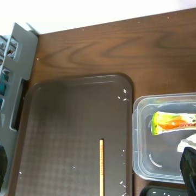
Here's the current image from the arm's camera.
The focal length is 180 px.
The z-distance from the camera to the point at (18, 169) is 44 cm.
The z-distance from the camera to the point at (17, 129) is 48 cm.
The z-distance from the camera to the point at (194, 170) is 9 cm.
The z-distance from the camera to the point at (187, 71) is 39 cm.
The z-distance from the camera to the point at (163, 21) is 45 cm.
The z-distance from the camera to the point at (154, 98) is 39 cm.
